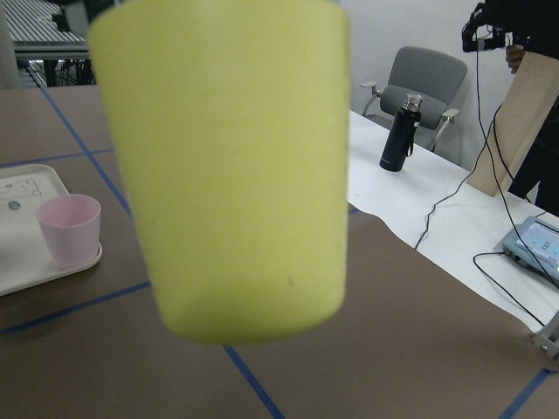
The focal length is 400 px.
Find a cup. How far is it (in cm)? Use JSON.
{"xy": [68, 218], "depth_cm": 56.2}
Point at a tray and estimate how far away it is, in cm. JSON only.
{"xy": [28, 185], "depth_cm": 72.2}
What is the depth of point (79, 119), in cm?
99.7
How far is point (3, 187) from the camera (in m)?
0.706
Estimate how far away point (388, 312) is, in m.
0.596
